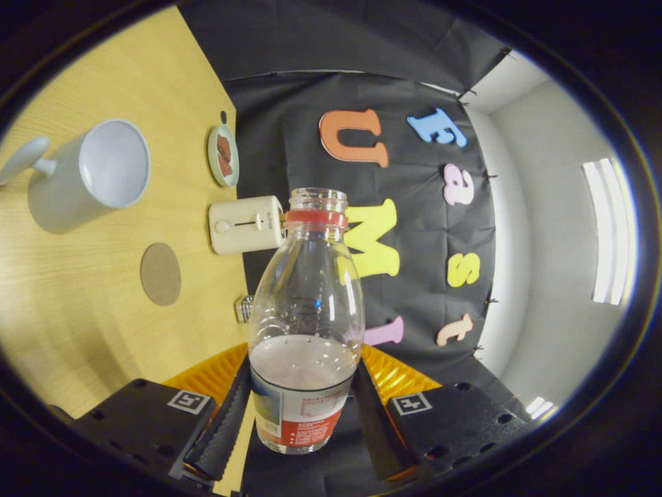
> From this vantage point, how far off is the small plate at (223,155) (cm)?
Depth: 49.5 centimetres.
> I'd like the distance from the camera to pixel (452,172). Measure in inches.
It's about 39.2 inches away.
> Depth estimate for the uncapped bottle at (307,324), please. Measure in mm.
92 millimetres.
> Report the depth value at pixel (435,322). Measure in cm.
Roughly 107.9 centimetres from the viewpoint.
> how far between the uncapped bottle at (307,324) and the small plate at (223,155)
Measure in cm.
I get 57.8 centimetres.
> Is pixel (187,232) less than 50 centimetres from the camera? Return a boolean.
true
